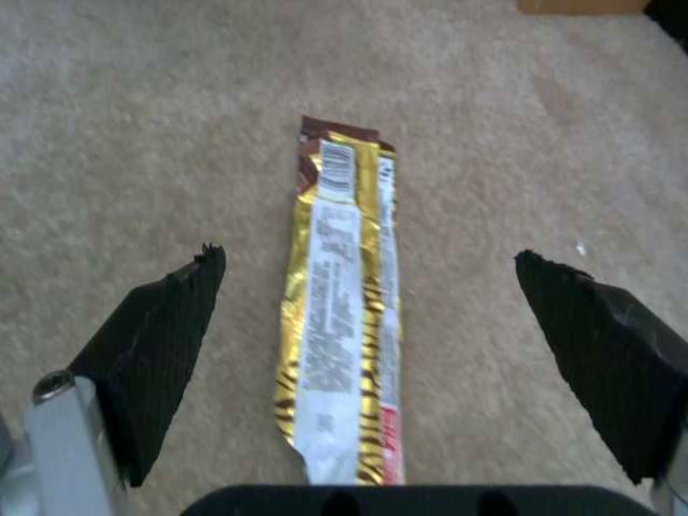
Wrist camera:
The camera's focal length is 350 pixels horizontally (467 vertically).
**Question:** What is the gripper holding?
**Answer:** The gripper isn't holding anything.

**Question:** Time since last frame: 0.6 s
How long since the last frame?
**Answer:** It has been 0.6 s since the last frame.

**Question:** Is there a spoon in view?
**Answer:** No, there is no spoon in view.

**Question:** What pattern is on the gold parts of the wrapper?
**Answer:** Dark brown stripes

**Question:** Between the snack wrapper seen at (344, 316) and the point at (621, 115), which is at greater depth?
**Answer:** The farther one is the point at (621, 115).

